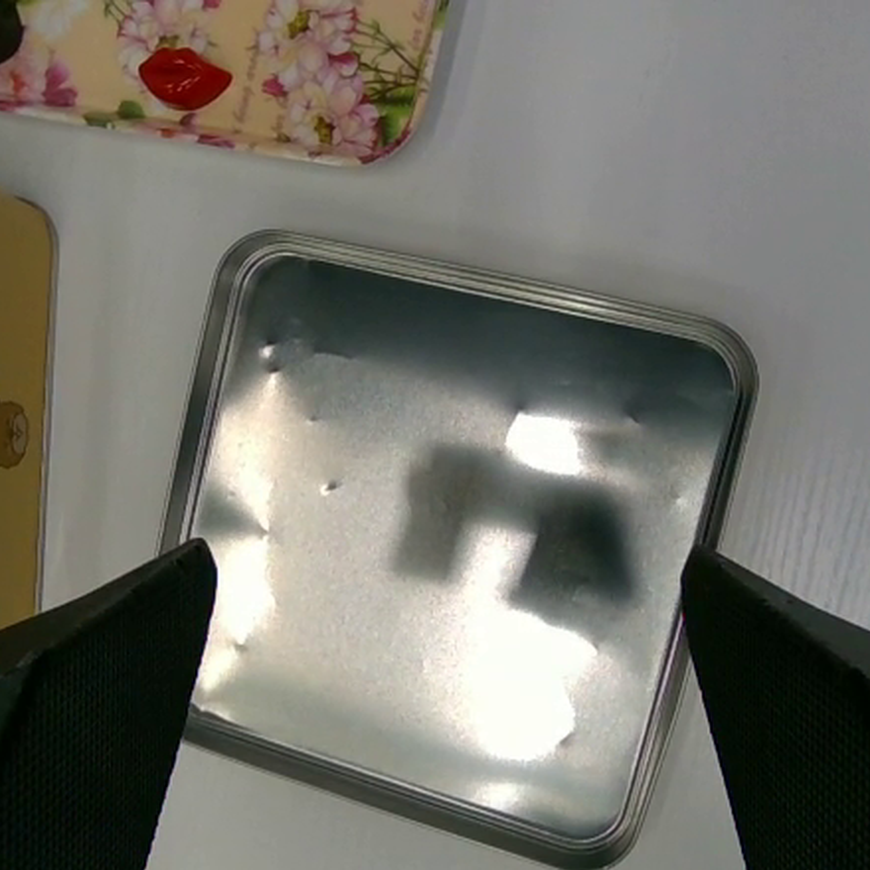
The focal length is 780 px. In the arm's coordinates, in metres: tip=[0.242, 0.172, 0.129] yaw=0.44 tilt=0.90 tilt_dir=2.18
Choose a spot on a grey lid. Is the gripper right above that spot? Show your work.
Grey lid: pixel (457, 534)
Spot straight below the gripper: (524, 528)
Error right in the image ~ -0.023 m
Error up in the image ~ -0.002 m
Image right, in the arm's axes = (cos(yaw), sin(yaw)) = (cos(0.44), sin(0.44)) = (0.905, 0.426)
Image up, in the arm's axes = (-sin(yaw), cos(yaw)) = (-0.426, 0.905)
Move = error right * image right + error up * image up = -0.023 * (0.905, 0.426) + (-0.002) * (-0.426, 0.905) = (-0.020, -0.012) m
New position = tip + move = (0.242, 0.172) + (-0.020, -0.012) = (0.222, 0.160) m
Distance to move = sqrt((-0.020)**2 + (-0.012)**2) = 0.023 m
Lined up (within 0.02 m)? 0.023 >= 0.02, so no
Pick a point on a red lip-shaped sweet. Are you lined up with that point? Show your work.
Red lip-shaped sweet: pixel (184, 76)
Spot straight below the gripper: (524, 528)
Error right in the image ~ -0.117 m
Error up in the image ~ 0.157 m
Image right, in the arm's axes = (cos(yaw), sin(yaw)) = (cos(0.44), sin(0.44)) = (0.905, 0.426)
Image up, in the arm's axes = (-sin(yaw), cos(yaw)) = (-0.426, 0.905)
Move = error right * image right + error up * image up = -0.117 * (0.905, 0.426) + 0.157 * (-0.426, 0.905) = (-0.173, 0.092) m
New position = tip + move = (0.242, 0.172) + (-0.173, 0.092) = (0.069, 0.264) m
Distance to move = sqrt((-0.173)**2 + 0.092**2) = 0.196 m
Lined up (within 0.02 m)? 0.196 >= 0.02, so no
